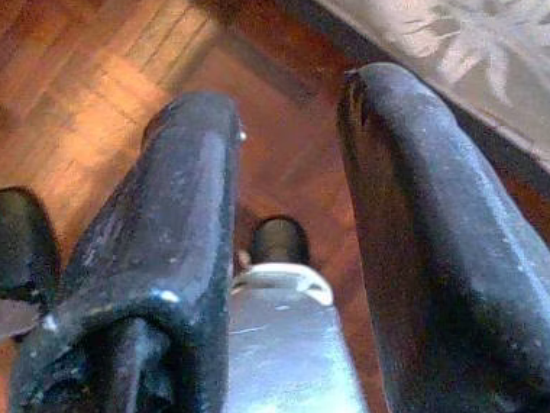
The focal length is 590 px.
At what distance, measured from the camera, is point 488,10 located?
0.33m

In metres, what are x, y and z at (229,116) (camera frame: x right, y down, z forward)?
(-0.007, -0.013, 0.082)

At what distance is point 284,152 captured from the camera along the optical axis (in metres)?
0.66

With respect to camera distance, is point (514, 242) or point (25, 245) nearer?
point (514, 242)

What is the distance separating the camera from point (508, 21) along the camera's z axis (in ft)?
1.09

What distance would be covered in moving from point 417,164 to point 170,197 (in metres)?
0.03

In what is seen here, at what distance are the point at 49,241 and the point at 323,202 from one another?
31.3 centimetres

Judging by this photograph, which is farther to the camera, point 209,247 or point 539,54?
point 539,54

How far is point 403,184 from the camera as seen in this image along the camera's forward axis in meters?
0.07

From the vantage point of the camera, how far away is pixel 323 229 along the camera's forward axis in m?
0.67

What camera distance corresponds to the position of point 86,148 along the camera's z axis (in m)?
0.65

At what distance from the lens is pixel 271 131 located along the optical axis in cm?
65.6

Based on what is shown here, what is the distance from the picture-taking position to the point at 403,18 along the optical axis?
1.287 ft

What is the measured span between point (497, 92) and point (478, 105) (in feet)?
0.11

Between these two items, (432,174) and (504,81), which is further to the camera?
(504,81)

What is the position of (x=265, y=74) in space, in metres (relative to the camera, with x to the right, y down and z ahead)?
(-0.012, -0.150, 0.647)

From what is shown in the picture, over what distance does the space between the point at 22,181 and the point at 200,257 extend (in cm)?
65.1

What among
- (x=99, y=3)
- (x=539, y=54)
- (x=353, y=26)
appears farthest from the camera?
(x=99, y=3)

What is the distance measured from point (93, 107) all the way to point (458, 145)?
24.69 inches

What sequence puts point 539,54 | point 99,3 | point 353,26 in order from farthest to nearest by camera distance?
point 99,3 > point 353,26 > point 539,54

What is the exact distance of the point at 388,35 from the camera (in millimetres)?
426

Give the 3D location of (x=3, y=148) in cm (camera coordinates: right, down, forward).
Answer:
(-30.8, -6.6, 64.3)

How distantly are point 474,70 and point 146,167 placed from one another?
381mm
